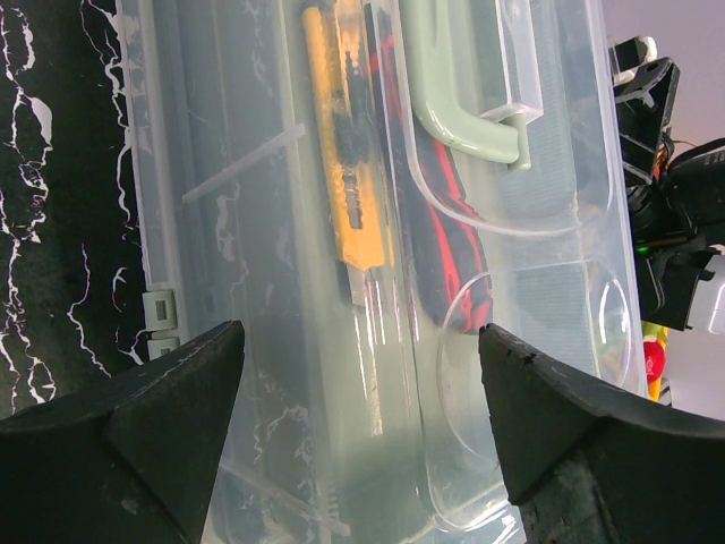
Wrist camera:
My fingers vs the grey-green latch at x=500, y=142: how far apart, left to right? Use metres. 0.052 to the right
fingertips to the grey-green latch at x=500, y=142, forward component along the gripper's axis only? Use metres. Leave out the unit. 0.063
